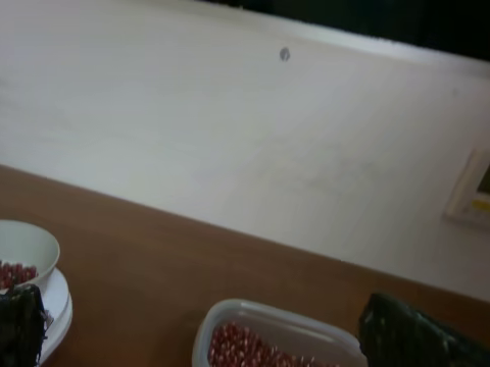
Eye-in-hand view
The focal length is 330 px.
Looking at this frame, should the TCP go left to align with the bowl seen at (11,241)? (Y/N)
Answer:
Y
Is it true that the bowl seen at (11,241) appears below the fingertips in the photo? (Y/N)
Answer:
N
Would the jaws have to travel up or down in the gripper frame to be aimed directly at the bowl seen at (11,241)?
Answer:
down
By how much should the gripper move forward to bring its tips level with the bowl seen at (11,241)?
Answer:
0.218 meters
